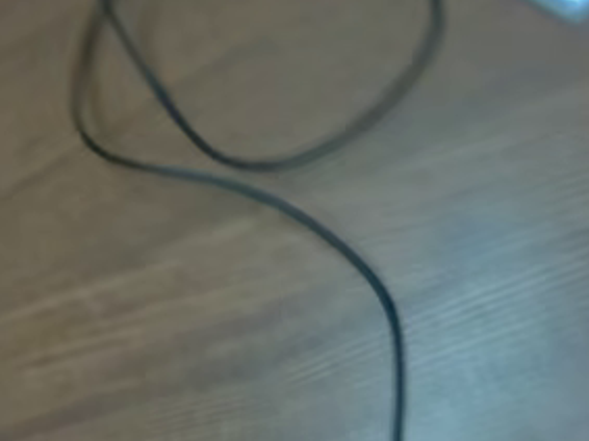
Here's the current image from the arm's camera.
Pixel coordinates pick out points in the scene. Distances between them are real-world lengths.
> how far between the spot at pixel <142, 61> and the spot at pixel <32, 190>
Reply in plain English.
The spot at pixel <142, 61> and the spot at pixel <32, 190> sit about 5 inches from each other.
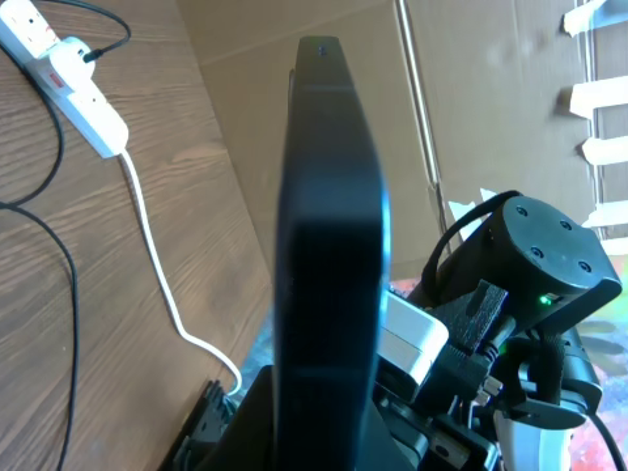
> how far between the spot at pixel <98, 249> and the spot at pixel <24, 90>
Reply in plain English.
The spot at pixel <98, 249> and the spot at pixel <24, 90> sit about 8 inches from each other.
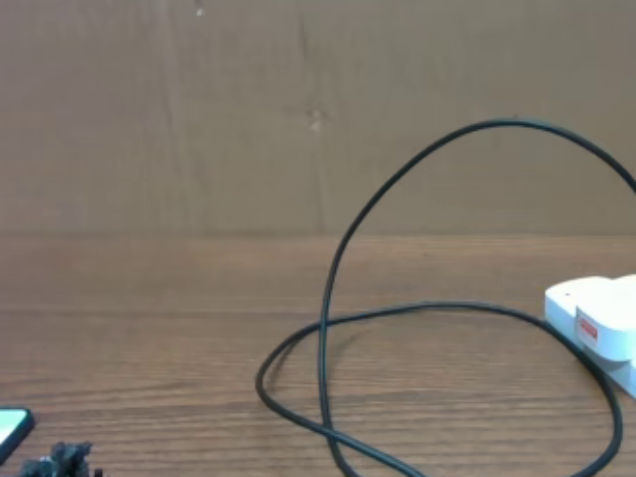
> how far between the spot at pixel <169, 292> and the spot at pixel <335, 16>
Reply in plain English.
The spot at pixel <169, 292> and the spot at pixel <335, 16> sit about 11 inches from each other.
